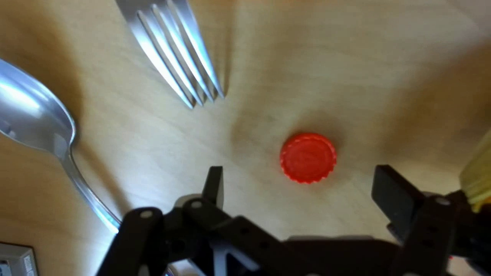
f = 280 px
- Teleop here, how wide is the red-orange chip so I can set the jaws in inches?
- I'd estimate 1.3in.
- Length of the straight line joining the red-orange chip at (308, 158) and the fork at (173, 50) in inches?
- Roughly 3.7in.
